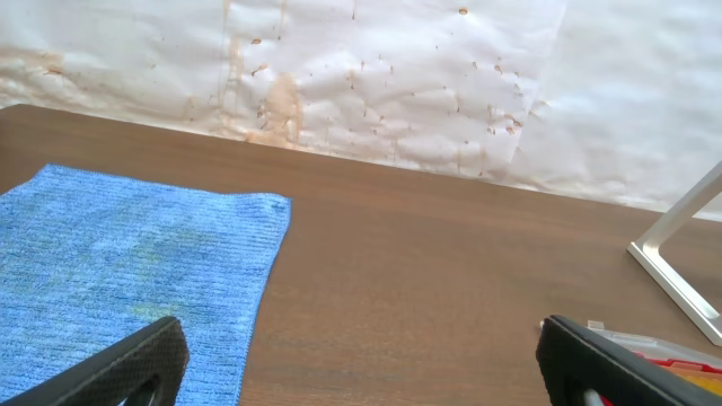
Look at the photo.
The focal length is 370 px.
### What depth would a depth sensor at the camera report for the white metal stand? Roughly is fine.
0.48 metres

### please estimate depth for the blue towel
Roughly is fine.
0.32 metres

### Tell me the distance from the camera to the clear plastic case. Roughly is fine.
0.35 metres

